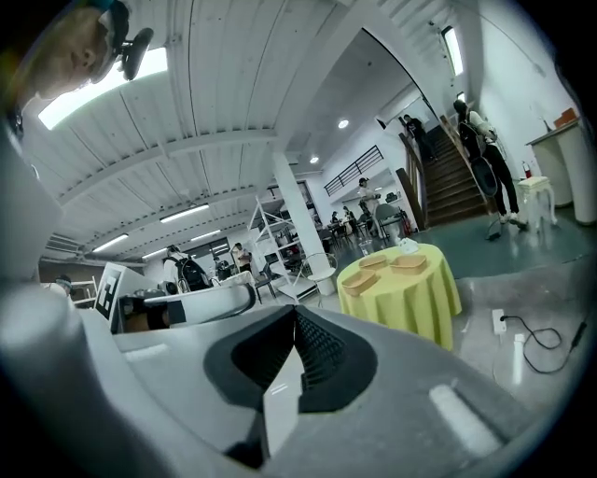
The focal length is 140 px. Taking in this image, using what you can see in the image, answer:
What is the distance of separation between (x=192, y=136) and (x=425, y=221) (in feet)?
13.541

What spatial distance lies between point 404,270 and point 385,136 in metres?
3.786

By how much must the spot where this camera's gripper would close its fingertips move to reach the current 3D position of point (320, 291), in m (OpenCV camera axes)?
(0.393, 0.898, 2.207)

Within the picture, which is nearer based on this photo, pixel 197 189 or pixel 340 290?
pixel 340 290

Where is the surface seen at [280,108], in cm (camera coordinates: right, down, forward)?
(-25.2, -182.9, 160.3)

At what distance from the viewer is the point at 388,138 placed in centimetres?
272.1

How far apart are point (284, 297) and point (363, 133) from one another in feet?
25.187

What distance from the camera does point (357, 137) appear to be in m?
5.866

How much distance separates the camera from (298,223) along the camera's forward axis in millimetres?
2310

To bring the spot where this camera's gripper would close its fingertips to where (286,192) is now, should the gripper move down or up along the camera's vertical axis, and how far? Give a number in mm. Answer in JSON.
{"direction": "up", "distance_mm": 795}

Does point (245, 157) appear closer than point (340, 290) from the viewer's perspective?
No

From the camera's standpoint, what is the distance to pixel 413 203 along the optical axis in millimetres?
2228

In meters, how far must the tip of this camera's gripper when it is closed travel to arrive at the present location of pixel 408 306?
0.582

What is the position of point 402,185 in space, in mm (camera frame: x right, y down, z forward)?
(2013, -985, 2264)

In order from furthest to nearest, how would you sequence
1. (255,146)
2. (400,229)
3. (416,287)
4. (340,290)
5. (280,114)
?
(400,229)
(255,146)
(280,114)
(340,290)
(416,287)

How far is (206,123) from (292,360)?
9.412 ft

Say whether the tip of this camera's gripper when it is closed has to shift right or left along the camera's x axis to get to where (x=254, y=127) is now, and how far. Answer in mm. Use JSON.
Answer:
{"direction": "left", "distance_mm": 659}

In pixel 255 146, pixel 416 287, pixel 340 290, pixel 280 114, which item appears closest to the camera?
pixel 416 287

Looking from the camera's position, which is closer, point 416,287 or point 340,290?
point 416,287

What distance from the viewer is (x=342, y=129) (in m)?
5.663

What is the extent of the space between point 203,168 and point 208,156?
0.334m

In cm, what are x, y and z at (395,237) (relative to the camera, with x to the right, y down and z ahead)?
(215.2, 2.5, 273.3)

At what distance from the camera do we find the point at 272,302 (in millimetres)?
2701

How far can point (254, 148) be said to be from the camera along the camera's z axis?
2.281m

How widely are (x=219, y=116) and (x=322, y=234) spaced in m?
3.767

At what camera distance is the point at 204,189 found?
110.05 inches

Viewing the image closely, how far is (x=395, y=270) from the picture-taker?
0.549 meters
